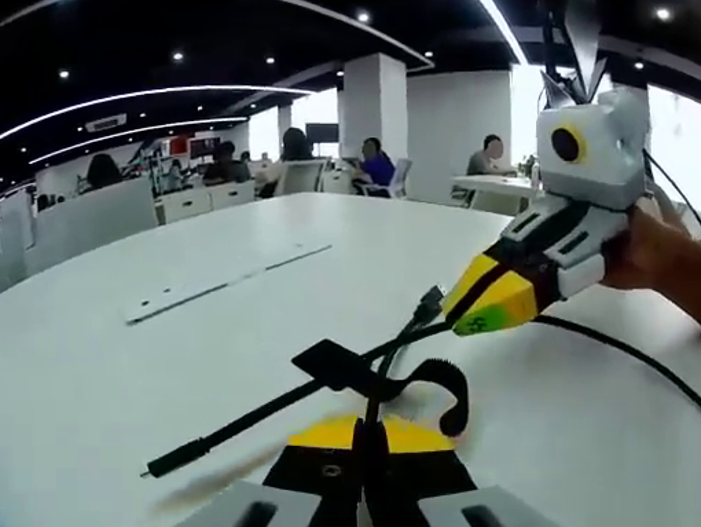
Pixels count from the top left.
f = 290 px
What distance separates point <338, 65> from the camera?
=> roughly 4.43 metres
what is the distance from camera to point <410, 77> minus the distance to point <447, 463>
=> roughly 4.76 metres
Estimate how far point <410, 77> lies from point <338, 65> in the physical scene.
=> roughly 1.45 metres
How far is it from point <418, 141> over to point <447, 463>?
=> roughly 5.75 metres
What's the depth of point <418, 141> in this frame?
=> roughly 5.13 metres
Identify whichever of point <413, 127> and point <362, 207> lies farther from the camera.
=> point <413, 127>
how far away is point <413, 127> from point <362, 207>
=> roughly 5.19 metres
